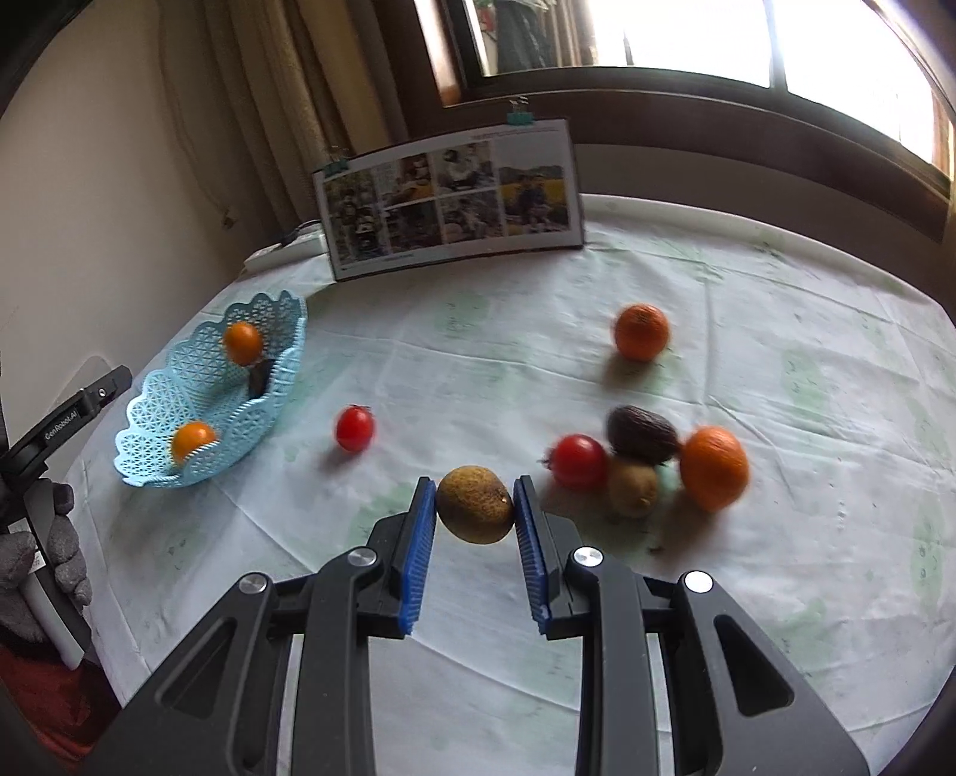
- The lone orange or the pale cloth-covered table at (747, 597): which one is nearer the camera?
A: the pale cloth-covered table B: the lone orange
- A
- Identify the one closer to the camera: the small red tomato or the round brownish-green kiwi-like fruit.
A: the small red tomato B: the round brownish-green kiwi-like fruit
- B
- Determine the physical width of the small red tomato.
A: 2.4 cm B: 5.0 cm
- A
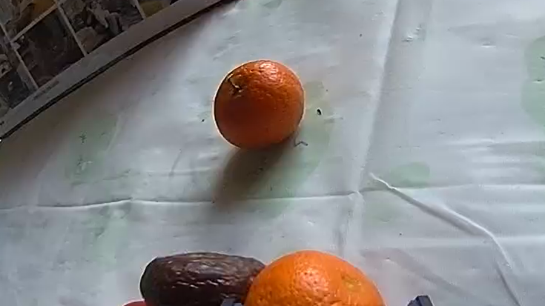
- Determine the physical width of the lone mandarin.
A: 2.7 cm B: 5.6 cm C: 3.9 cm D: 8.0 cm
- C
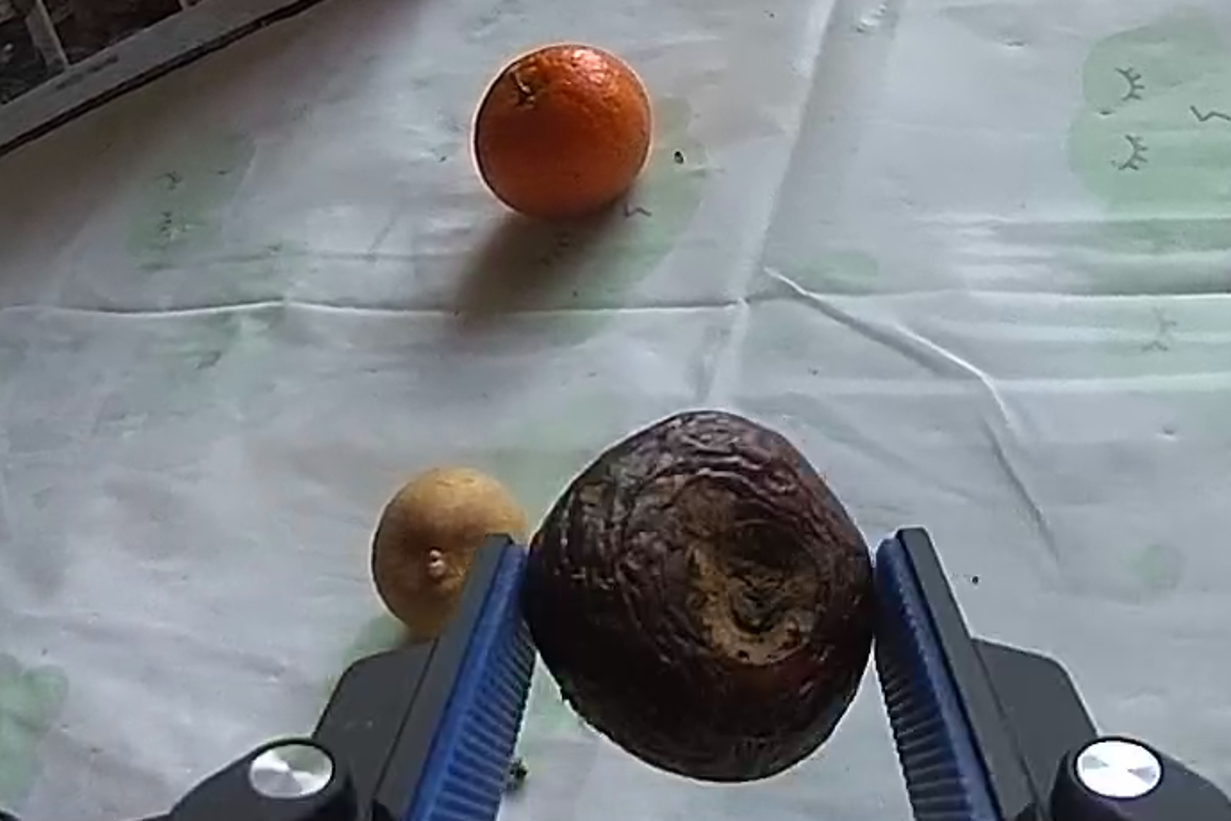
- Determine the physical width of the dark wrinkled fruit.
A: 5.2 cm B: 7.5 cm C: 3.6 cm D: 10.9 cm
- C
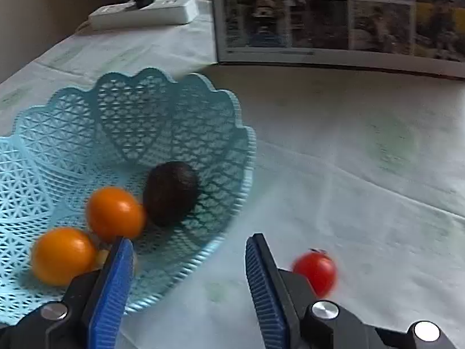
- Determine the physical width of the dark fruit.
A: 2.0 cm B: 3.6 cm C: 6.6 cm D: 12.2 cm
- B
